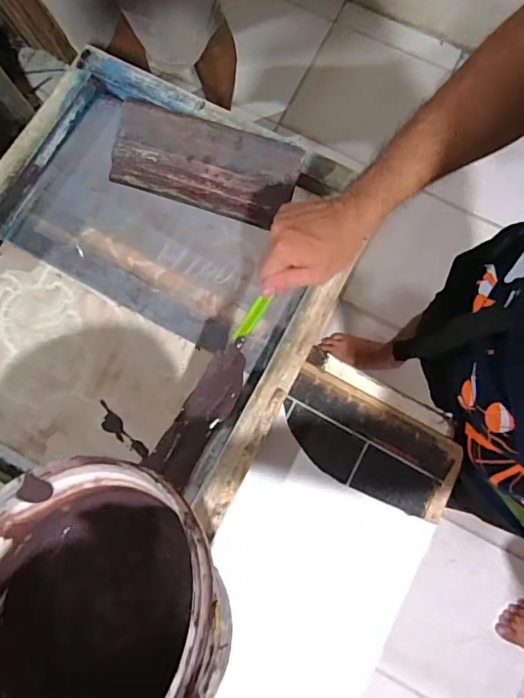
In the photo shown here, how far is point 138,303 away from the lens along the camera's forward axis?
635mm

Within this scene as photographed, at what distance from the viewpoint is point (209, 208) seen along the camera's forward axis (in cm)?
64.9

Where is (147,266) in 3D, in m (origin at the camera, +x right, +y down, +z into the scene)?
(-0.151, -0.114, 0.642)

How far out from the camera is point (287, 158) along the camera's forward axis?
60.3cm

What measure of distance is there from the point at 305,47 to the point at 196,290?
50.10 inches

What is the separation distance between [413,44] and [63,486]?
64.10 inches

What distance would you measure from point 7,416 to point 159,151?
387mm

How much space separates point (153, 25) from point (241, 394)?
70.4cm

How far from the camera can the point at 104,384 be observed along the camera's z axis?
2.034 ft

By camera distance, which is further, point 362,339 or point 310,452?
point 362,339

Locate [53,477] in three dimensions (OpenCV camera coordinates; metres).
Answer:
(-0.170, 0.101, 0.413)

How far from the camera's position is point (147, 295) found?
0.636 metres

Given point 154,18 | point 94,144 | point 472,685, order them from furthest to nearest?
1. point 472,685
2. point 154,18
3. point 94,144

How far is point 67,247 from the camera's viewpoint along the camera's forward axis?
2.103ft

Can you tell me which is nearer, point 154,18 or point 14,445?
point 14,445

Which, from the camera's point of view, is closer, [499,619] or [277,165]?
[277,165]

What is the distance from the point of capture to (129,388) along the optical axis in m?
0.621

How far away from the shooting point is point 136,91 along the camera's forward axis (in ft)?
2.085

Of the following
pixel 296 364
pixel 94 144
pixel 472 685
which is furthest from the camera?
pixel 472 685

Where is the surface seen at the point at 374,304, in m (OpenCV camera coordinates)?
(0.319, -0.139, 1.403)

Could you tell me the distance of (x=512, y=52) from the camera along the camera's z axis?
1.194 ft

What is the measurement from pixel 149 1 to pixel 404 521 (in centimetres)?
88.6

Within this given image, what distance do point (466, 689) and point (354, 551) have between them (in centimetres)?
98.3
